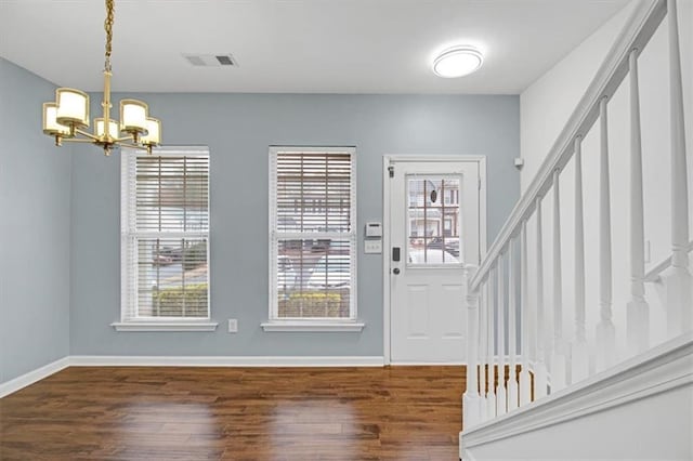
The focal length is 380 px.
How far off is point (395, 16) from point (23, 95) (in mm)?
3099

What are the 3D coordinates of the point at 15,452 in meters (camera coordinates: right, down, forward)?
(-1.93, 1.30, 2.23)

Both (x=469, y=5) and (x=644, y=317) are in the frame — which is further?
(x=469, y=5)

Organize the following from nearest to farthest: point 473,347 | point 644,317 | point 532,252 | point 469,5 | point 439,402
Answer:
point 644,317
point 473,347
point 469,5
point 439,402
point 532,252

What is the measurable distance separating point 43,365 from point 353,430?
2.91m

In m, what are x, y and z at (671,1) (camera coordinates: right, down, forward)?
(0.69, -0.48, 0.81)

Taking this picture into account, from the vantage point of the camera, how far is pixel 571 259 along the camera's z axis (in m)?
2.88

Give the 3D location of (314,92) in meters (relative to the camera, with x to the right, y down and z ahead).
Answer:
(-0.31, -1.35, 3.72)

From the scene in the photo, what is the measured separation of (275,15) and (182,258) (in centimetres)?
242

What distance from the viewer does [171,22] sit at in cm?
255

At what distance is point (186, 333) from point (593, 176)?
12.1 ft

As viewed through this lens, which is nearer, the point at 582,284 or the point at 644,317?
the point at 644,317

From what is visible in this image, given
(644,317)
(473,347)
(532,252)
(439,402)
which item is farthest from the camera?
(532,252)

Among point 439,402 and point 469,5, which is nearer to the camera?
point 469,5

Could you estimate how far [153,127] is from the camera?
233 cm

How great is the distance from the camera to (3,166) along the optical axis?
299 cm

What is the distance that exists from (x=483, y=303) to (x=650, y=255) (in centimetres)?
101

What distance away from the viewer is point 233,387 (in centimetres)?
314

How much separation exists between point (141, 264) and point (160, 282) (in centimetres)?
27

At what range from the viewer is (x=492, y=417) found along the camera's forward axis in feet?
6.04

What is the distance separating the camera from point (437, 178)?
12.4 feet

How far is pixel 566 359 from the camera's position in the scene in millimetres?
1212

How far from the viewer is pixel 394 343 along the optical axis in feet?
12.3
